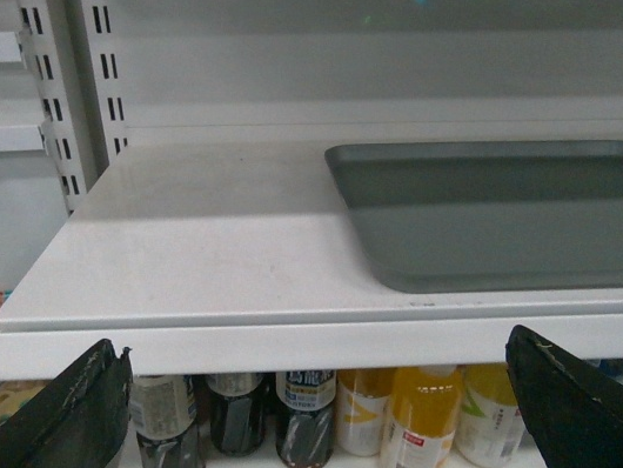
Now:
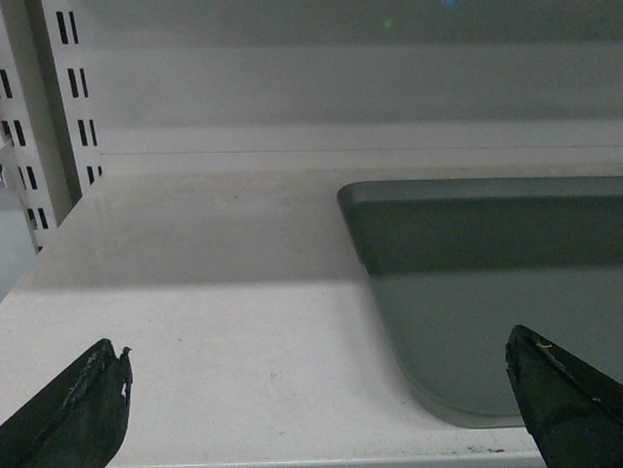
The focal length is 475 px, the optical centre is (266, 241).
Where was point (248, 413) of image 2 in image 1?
[254, 287]
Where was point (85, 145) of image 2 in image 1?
[113, 119]
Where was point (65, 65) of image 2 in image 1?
[98, 51]
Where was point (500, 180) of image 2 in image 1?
[461, 144]
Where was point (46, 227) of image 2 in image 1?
[77, 193]
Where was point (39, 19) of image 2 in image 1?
[77, 13]
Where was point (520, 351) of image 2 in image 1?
on the gripper
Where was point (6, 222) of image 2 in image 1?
[44, 188]
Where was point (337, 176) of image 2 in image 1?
[327, 145]
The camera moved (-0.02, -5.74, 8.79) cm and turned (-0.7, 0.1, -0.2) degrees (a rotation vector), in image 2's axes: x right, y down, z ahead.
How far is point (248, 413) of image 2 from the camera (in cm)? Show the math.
Same point in image 1: (254, 287)
Lens distortion: small
With the camera's turn undone = (254, 287) rotated by (0.7, -0.1, 0.2) degrees = (253, 281)
Parallax in y = 281 − 413 = -132 px
Pixels from centre = 281 − 241 = 40 px
Depth = (focal length × move down − pixels from centre × move ahead) / parallax = (475 × (-5.74) − 40 × 8.79) / (-132) = (-2726.5 − 351.6) / (-132) = -3078.1 / (-132) = 23.3 cm
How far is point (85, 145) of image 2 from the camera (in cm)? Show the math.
Same point in image 1: (113, 119)
Lens distortion: small
With the camera's turn undone = (113, 119) rotated by (0.7, -0.1, 0.2) degrees = (112, 112)
Parallax in y = 112 − 145 = -33 px
Pixels from centre = 112 − 241 = -129 px
Depth = (focal length × move down − pixels from centre × move ahead) / parallax = (475 × (-5.74) − (-129) × 8.79) / (-33) = (-2726.5 − (-1133.91)) / (-33) = -1592.59 / (-33) = 48.3 cm
